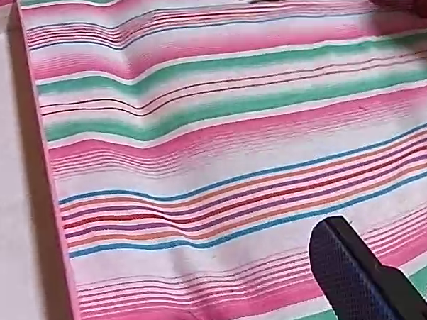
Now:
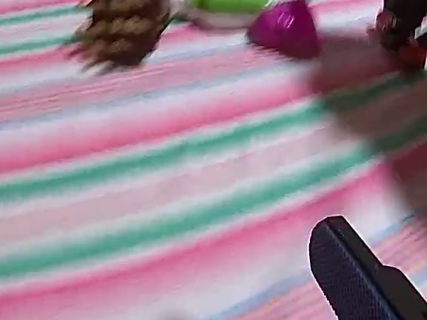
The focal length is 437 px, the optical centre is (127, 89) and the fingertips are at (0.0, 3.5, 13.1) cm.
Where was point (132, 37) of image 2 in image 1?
out of view
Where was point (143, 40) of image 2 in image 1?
out of view
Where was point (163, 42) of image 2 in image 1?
out of view
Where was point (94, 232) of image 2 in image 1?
[270, 92]
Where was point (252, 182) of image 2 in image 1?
[378, 72]
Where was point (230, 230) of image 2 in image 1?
[370, 97]
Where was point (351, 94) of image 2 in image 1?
out of view
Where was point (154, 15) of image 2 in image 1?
out of view
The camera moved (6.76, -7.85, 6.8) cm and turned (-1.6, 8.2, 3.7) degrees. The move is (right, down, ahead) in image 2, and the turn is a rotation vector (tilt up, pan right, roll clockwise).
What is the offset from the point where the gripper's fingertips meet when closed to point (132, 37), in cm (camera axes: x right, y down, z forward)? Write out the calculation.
In image 1: out of view, so can't triangulate
Depth ≈ 28.6 cm
Right of the camera = (x - centre x) * depth / focal length = (132 - 127) * 28.6 / 437 = 0.3 cm
Down from the camera = (y - centre y) * depth / focal length = (37 - 89) * 28.6 / 437 = -3.4 cm
From the fingertips = (right, down, depth) - fingertips = (0.3, -3.4, 28.6) - (0.0, 3.5, 13.1) = (0.3, -6.9, 15.5) cm
Would closing now pinch that exact spot? no
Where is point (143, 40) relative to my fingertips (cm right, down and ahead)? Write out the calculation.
In image 1: out of view, so can't triangulate
Depth ≈ 28.8 cm
Right of the camera = (x - centre x) * depth / focal length = (143 - 127) * 28.8 / 437 = 1.1 cm
Down from the camera = (y - centre y) * depth / focal length = (40 - 89) * 28.8 / 437 = -3.2 cm
From the fingertips = (right, down, depth) - fingertips = (1.1, -3.2, 28.8) - (0.0, 3.5, 13.1) = (1.1, -6.7, 15.7) cm
Would closing now pinch that exact spot? no
